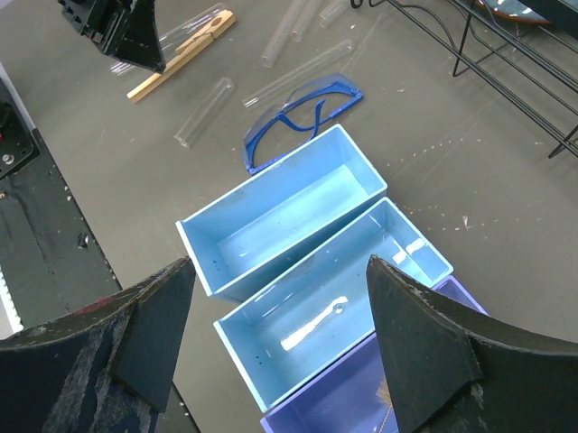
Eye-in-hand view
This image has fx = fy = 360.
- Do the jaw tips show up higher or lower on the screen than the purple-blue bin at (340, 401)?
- higher
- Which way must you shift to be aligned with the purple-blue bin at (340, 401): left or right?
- right
